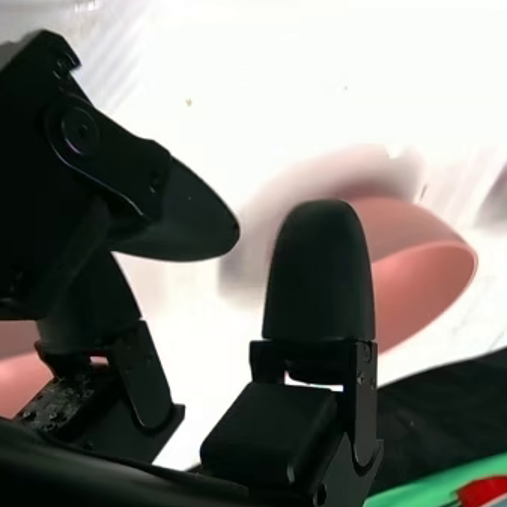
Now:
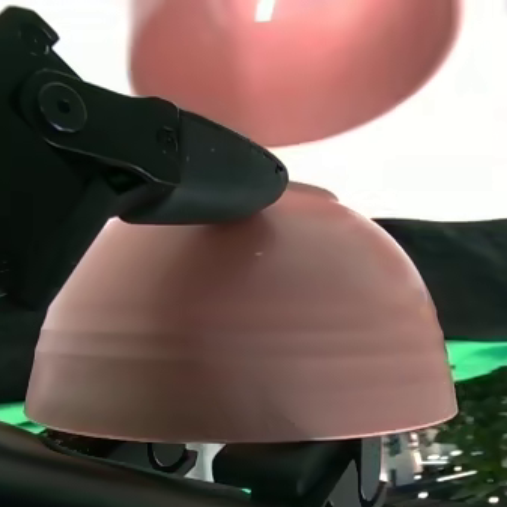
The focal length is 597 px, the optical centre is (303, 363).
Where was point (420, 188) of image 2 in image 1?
[450, 338]
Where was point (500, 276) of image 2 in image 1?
out of view
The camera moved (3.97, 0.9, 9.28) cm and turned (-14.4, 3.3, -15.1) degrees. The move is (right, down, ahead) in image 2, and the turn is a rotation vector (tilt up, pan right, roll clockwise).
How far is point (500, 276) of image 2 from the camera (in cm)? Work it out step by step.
In image 1: out of view, so can't triangulate
Depth ≈ 85.3 cm
